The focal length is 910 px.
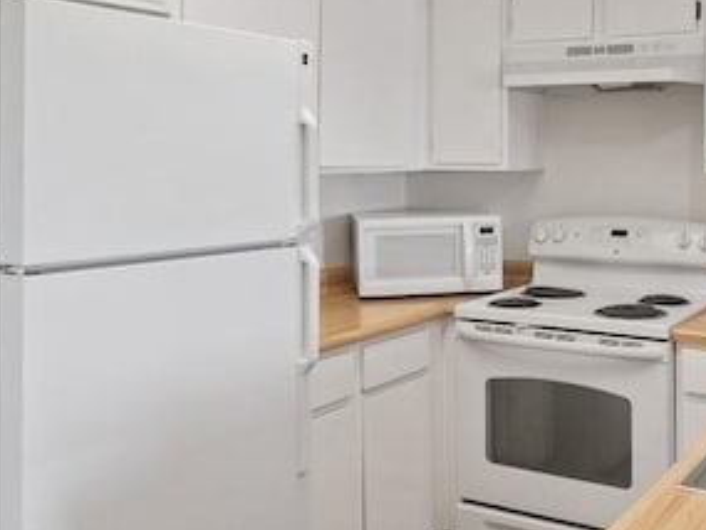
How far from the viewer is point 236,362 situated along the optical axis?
80.6 inches

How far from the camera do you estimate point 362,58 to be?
10.7 feet

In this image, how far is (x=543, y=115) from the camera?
3.58 meters

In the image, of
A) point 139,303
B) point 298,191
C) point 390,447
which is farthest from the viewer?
point 390,447

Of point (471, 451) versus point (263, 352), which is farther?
point (471, 451)

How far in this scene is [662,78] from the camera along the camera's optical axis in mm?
2911

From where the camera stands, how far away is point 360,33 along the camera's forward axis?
3.24m

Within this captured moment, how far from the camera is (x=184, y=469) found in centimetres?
195

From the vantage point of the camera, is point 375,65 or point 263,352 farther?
point 375,65

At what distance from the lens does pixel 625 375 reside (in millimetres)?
2702

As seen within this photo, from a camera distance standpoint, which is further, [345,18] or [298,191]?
[345,18]

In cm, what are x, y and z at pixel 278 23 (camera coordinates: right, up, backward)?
(-22, 75, -290)

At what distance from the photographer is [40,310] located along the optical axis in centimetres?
168

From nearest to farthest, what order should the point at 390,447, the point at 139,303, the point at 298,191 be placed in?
the point at 139,303 < the point at 298,191 < the point at 390,447

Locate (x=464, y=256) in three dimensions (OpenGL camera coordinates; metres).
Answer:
(0.42, 0.03, -3.37)

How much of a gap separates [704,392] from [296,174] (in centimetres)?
135

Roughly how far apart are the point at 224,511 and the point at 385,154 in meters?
1.70

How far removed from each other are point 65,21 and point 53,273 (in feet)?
1.46

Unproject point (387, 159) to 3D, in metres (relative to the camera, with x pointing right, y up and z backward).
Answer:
(0.14, 0.39, -3.40)

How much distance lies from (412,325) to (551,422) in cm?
55

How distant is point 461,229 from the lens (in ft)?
11.1

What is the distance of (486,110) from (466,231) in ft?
1.54

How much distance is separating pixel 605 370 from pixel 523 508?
0.57 meters
